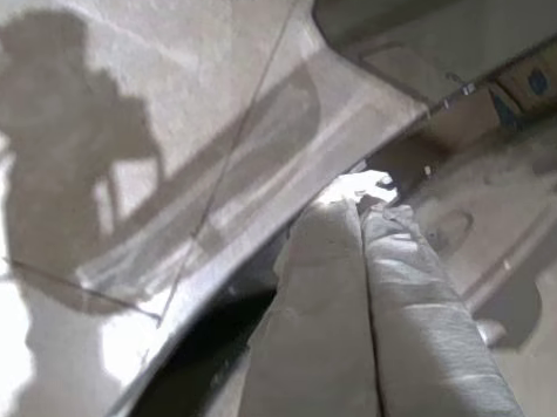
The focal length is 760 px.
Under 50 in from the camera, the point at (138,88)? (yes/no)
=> Yes.
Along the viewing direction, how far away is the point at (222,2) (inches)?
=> Around 37.1 in.
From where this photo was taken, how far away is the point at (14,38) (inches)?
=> Around 34.6 in.
